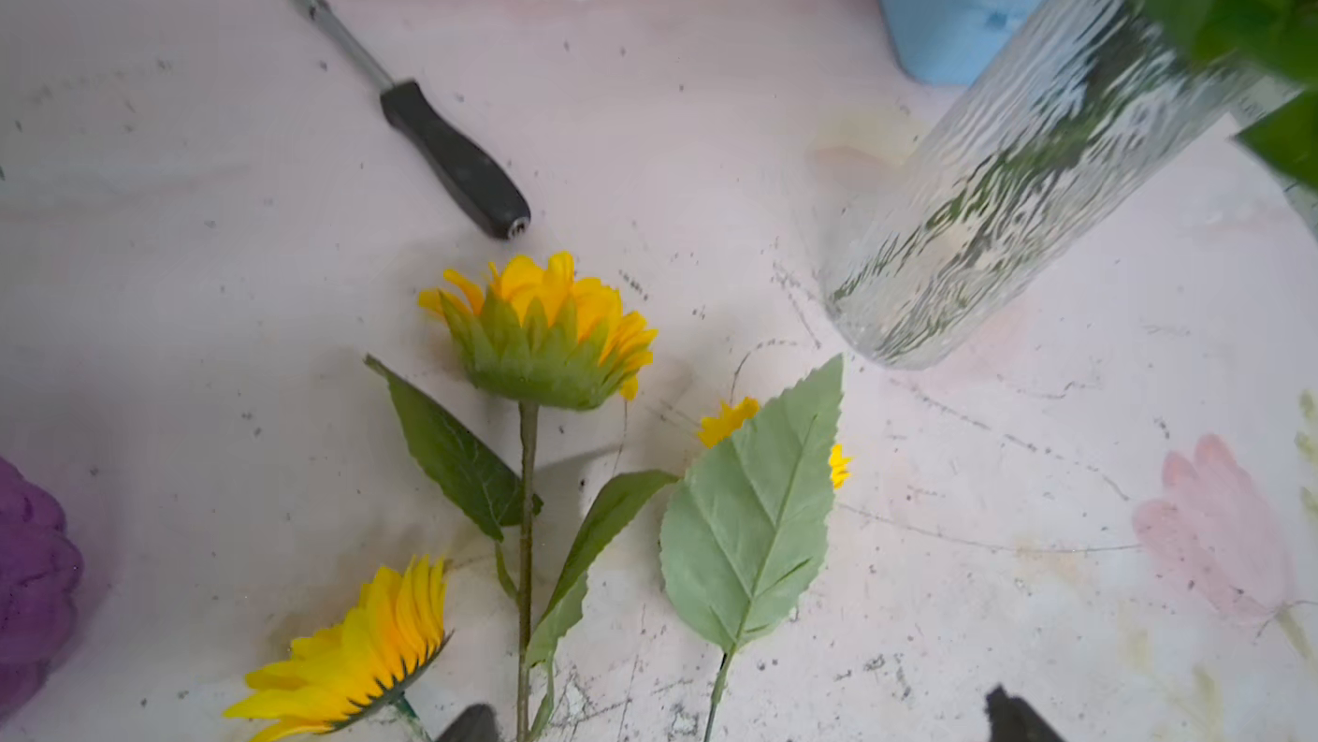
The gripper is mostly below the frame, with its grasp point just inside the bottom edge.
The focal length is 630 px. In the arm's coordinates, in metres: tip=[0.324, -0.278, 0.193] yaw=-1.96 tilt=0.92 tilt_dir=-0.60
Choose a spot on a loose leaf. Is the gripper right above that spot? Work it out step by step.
Loose leaf: at (755, 516)
Where the gripper would land: (626, 702)
Offset right in the picture ≈ 0.041 m
Offset up in the picture ≈ 0.062 m
Picture right, in the arm's axes = (cos(yaw), sin(yaw)) = (cos(-1.96), sin(-1.96)) = (-0.379, -0.925)
Picture up, in the arm's axes = (-sin(yaw), cos(yaw)) = (0.925, -0.379)
Move = offset right × picture right + offset up × picture up = 0.041 × (-0.379, -0.925) + 0.062 × (0.925, -0.379) = (0.042, -0.061) m
New position = tip + move = (0.324, -0.278) + (0.042, -0.061) = (0.366, -0.339) m
Length of the move = √(0.042² + (-0.061)²) = 0.074 m
Lined up (within 0.02 m)? 0.074 ≥ 0.02, so no
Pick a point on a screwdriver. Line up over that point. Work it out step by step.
Screwdriver: at (444, 144)
Where the gripper would land: (626, 702)
Offset right in the picture ≈ -0.102 m
Offset up in the picture ≈ 0.219 m
Picture right, in the arm's axes = (cos(yaw), sin(yaw)) = (cos(-1.96), sin(-1.96)) = (-0.379, -0.925)
Picture up, in the arm's axes = (-sin(yaw), cos(yaw)) = (0.925, -0.379)
Move = offset right × picture right + offset up × picture up = -0.102 × (-0.379, -0.925) + 0.219 × (0.925, -0.379) = (0.241, 0.011) m
New position = tip + move = (0.324, -0.278) + (0.241, 0.011) = (0.565, -0.267) m
Length of the move = √(0.241² + 0.011²) = 0.241 m
Already lined up (within 0.02 m)? 0.241 ≥ 0.02, so no
